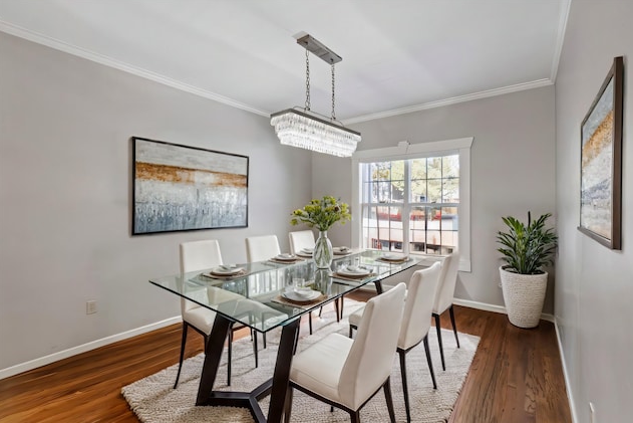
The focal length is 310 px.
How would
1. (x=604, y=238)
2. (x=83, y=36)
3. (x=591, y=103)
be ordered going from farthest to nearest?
(x=83, y=36), (x=591, y=103), (x=604, y=238)

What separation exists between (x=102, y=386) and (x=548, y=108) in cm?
479

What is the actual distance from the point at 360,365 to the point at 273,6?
2248mm

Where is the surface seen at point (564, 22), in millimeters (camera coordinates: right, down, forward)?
(1787, -1360, 2203)

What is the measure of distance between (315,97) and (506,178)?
2.44 m

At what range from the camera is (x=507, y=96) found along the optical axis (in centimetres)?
351

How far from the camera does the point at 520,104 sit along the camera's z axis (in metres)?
3.43

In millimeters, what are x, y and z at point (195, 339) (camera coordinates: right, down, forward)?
(-1175, 1235, 2969)

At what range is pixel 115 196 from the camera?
2.94m

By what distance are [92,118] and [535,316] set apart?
4.66m

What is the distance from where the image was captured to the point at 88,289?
2762 mm

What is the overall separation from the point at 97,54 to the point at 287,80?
1.73 m

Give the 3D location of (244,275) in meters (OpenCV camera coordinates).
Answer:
(-0.55, 0.49, 2.35)

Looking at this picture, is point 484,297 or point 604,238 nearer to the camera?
point 604,238

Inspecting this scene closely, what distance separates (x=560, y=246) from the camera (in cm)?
281

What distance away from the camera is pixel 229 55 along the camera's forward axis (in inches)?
108

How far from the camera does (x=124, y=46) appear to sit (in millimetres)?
2621

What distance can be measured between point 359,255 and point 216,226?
70.3 inches

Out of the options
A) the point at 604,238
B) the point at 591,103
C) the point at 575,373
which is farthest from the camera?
the point at 575,373

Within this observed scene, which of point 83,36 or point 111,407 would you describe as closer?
point 111,407

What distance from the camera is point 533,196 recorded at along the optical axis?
337 cm

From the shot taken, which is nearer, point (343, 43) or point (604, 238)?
point (604, 238)

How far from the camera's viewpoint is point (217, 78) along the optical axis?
3.25 m
